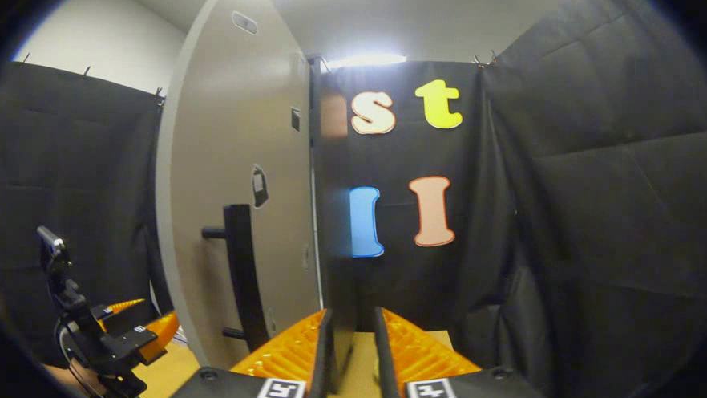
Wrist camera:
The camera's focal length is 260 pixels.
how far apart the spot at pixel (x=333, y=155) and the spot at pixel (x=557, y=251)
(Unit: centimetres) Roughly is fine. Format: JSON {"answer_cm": 70}
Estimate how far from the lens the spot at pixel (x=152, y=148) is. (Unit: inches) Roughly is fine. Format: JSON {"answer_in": 42}
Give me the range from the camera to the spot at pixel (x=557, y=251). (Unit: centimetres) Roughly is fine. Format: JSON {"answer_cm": 56}
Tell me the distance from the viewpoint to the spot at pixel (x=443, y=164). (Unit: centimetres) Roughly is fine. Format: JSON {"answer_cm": 90}
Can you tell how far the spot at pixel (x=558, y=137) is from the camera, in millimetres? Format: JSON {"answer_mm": 524}
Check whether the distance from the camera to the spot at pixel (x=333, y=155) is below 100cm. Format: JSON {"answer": true}
